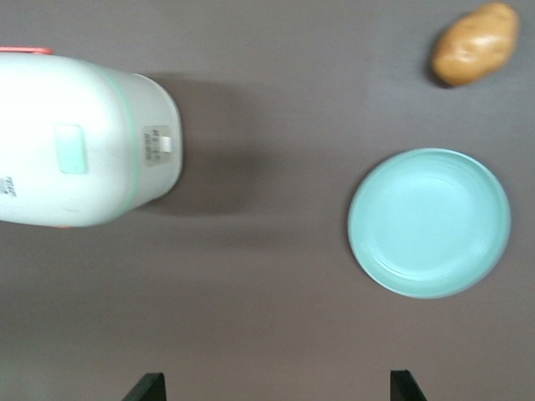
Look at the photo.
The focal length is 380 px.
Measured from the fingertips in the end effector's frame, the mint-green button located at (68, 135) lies 8.0 inches to the left, 4.7 inches up and 7.8 inches forward.
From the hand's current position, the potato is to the right.
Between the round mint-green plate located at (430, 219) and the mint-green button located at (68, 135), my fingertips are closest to the mint-green button.
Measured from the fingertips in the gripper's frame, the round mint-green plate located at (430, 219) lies 6.7 inches to the right, 1.3 inches up and 13.7 inches forward.
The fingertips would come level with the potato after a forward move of 10.7 inches.
